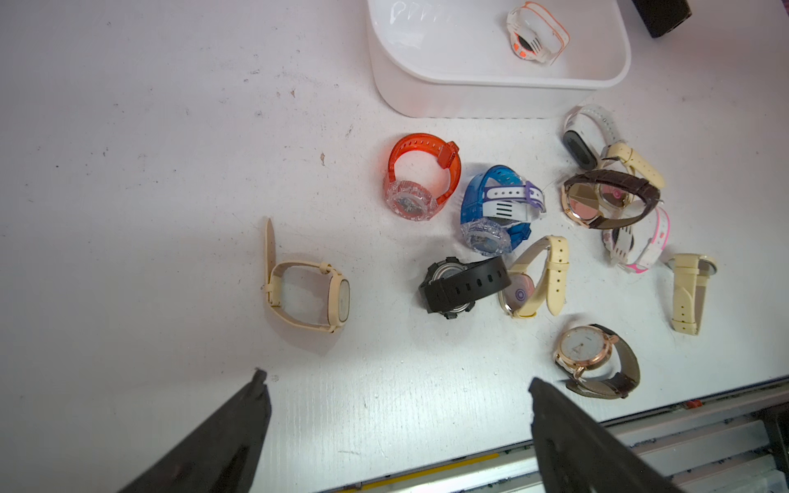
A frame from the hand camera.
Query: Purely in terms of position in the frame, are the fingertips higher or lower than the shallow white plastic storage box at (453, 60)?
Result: The fingertips are lower in the frame.
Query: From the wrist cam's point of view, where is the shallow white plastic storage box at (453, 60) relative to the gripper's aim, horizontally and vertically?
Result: 60 mm right and 117 mm up in the tool frame.
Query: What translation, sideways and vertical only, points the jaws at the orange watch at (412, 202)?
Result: You'd go 13 mm right and 16 mm up.
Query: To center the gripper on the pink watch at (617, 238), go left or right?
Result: right
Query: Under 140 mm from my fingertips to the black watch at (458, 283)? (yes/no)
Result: Yes.
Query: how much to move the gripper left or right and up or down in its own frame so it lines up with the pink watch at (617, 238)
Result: To line the gripper up with the pink watch at (617, 238) in its own frame, it should move 220 mm right and 32 mm down.
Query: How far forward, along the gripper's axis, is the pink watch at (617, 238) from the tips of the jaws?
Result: Estimated 183 mm.
